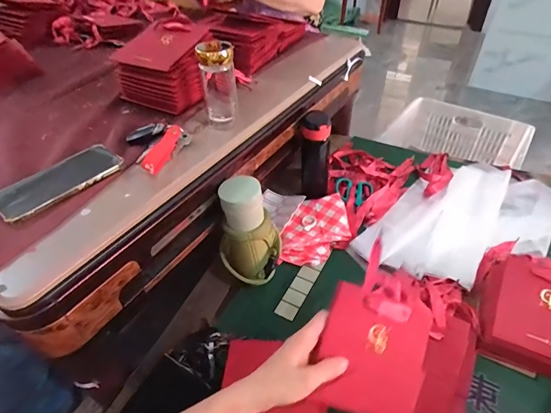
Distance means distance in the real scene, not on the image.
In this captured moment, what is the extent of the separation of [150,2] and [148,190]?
85.5 cm

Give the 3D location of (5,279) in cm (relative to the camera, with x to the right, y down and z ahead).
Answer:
(-29.2, 7.9, 39.7)

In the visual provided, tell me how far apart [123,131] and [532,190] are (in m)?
0.905

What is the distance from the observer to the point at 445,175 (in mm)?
884

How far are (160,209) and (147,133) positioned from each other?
0.505 ft

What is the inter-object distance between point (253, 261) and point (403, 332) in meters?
0.293

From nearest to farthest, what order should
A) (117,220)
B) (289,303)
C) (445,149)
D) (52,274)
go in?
(52,274) < (117,220) < (289,303) < (445,149)

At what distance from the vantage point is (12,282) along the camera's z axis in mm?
400

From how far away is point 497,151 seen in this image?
1334 millimetres

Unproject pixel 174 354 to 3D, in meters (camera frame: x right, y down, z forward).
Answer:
(-0.168, 0.245, 0.595)

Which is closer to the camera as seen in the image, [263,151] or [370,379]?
[370,379]

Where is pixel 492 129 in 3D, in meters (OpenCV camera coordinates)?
(0.830, -0.297, 1.326)

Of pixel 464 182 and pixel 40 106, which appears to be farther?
pixel 464 182

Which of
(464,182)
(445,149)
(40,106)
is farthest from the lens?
(445,149)

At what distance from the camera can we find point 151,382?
0.537 metres

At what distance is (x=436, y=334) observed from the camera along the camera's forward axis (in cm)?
53.2

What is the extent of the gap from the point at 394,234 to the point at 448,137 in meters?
0.881

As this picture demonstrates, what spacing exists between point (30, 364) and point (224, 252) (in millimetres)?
532

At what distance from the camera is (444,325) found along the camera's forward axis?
0.542 meters

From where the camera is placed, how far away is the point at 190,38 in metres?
0.655

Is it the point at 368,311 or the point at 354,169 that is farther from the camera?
the point at 354,169

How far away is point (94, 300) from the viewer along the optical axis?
1.485 feet

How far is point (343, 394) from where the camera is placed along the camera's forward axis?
0.421 metres
